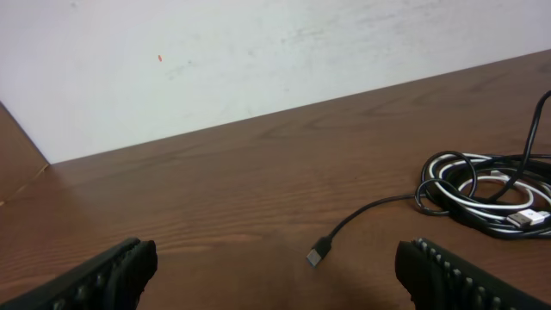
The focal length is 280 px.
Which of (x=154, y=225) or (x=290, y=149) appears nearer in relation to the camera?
(x=154, y=225)

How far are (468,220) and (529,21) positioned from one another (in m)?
0.53

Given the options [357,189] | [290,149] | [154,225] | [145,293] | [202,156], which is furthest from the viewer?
[202,156]

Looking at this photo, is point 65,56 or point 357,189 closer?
point 357,189

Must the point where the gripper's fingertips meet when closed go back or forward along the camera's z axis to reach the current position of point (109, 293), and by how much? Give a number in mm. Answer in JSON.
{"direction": "back", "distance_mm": 20}

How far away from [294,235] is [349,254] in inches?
2.56

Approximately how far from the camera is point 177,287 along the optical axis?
288 mm

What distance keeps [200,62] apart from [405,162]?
16.36 inches

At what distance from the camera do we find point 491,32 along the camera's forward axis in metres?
0.55

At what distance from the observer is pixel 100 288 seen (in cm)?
7.1

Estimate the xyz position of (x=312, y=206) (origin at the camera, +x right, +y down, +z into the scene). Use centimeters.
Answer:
(4.3, 6.3, 34.6)

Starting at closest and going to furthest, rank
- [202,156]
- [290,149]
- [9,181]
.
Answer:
1. [290,149]
2. [202,156]
3. [9,181]

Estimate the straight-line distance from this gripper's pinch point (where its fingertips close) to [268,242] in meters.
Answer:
0.23

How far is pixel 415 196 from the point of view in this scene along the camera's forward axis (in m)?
0.30

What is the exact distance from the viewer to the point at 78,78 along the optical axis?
0.56 m

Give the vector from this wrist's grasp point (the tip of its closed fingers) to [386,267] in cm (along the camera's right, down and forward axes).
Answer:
(10.2, 7.0, 16.2)

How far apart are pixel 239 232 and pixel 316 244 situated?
0.10 metres

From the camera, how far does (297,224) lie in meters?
0.33

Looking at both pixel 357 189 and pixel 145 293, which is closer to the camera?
pixel 145 293

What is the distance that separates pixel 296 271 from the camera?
0.900ft

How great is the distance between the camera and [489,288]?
0.06 meters

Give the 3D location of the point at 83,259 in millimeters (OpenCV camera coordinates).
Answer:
(-248, 134, 355)

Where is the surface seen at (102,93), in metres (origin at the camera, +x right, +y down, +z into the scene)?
(-0.360, -0.128, 0.572)

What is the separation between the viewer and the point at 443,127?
42.6cm

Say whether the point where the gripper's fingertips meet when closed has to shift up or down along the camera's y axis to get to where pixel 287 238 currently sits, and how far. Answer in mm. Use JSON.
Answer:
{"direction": "down", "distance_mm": 59}

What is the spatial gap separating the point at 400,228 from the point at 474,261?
67mm

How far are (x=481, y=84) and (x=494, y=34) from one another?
134mm
